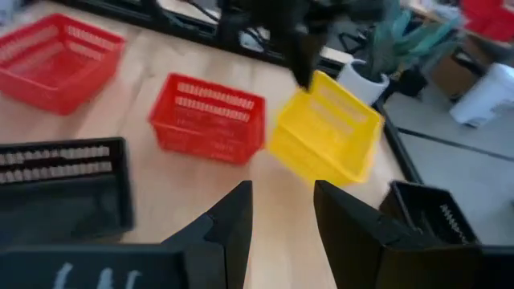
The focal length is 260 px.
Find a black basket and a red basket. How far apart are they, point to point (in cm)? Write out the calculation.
Black basket: at (420, 205), depth ~ 40.8 cm
Red basket: at (59, 54), depth ~ 40.4 cm
Gap across the image ~ 61.3 cm
Depth gap = 40.8 - 40.4 = 0.4 cm
Total distance = sqrt(gap across the image**2 + depth gap**2) = sqrt(61.3**2 + 0.4**2) = 61.3 cm
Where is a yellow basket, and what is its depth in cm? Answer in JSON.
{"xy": [325, 136], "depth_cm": 38.9}
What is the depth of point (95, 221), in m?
0.27
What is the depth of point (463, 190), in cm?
189.4
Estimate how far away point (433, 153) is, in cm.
209.6
